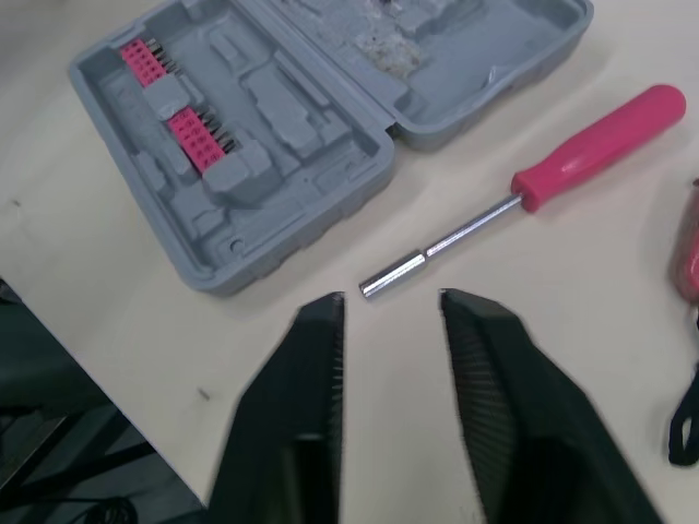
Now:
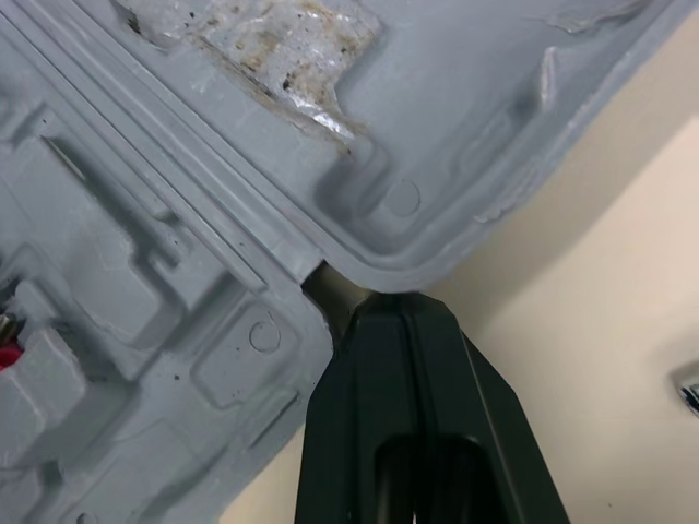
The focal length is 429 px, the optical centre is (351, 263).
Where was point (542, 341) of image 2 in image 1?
[314, 284]
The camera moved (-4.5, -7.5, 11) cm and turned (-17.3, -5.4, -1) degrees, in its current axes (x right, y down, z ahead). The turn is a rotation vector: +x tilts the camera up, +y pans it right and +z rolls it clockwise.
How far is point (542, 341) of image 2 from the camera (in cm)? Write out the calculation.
In image 1: (314, 284)
Lens distortion: small
Without the rotation = (314, 284) rotated by (17.3, 5.4, 1) degrees = (355, 152)
Shift in y = 152 − 341 = -189 px
Pixels from centre = 152 − 263 = -111 px
Depth = (focal length × move down − pixels from centre × move ahead) / shift = (429 × (-7.5) − (-111) × 11) / (-189) = (-3217.5 − (-1221)) / (-189) = -1996.5 / (-189) = 10.6 cm
